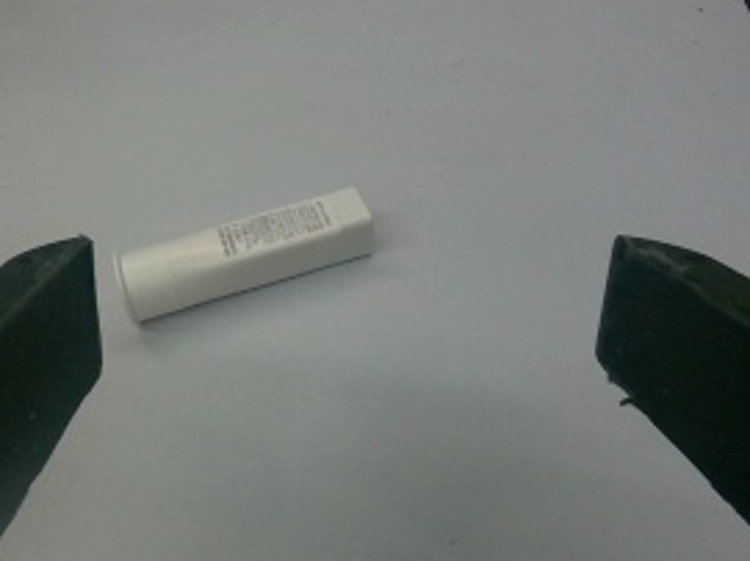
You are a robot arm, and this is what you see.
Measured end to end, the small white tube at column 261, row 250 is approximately 3 inches.
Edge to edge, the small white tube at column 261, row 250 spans 1 inch.
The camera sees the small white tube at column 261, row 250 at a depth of 8 inches.
